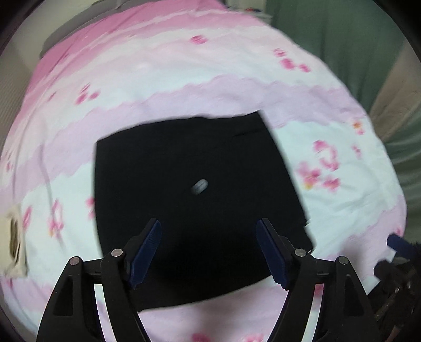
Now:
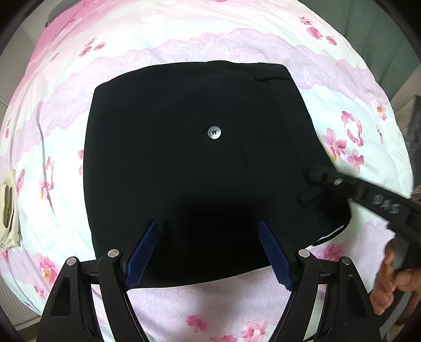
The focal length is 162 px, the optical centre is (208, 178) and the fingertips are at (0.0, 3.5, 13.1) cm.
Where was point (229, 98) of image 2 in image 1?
[210, 152]
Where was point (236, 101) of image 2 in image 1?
[215, 154]
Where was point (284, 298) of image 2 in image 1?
[277, 312]
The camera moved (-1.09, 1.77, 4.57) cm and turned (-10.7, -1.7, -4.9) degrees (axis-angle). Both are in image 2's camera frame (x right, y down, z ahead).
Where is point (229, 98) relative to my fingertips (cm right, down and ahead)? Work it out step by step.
Same point in image 1: (210, 152)
Lens distortion: too large to triangulate
Depth by eye ≈ 18.2 cm
Right of the camera ≈ 2.7 cm
Down from the camera ≈ -9.9 cm
Offset = (right, down, depth) − fingertips = (2.7, -9.9, 18.2) − (0.0, 3.5, 13.1) = (2.7, -13.4, 5.1) cm
Between the fingers? no
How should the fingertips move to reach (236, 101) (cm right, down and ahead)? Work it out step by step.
Same point in image 1: (215, 154)
Lens distortion: too large to triangulate
Depth by eye ≈ 18.2 cm
Right of the camera ≈ 3.5 cm
Down from the camera ≈ -9.5 cm
Offset = (right, down, depth) − fingertips = (3.5, -9.5, 18.2) − (0.0, 3.5, 13.1) = (3.5, -13.0, 5.1) cm
Between the fingers? no
